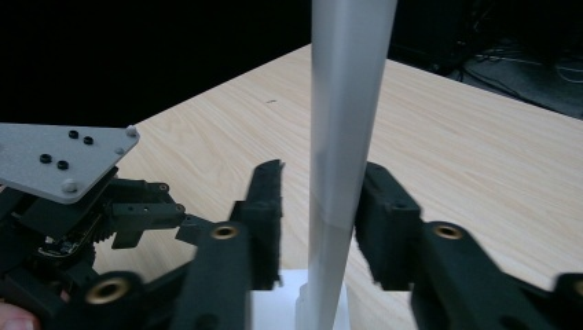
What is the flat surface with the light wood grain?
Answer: It is a table top.
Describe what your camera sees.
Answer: Black gripper jaws are on either side of an upright pale, smooth pole above a light wood-grain table, with another black mechanical device with a grey plate on the left.
How do the point at <162, 172> and the post at <344, 103> compare, which is closer to the camera?
Answer: The post at <344, 103> is nearer.
What depth would a depth sensor at the camera report for the point at <57, 147>? A rough figure will do.
Answer: Roughly 6 inches from the viewpoint.
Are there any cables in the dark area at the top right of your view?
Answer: Yes, there are some.
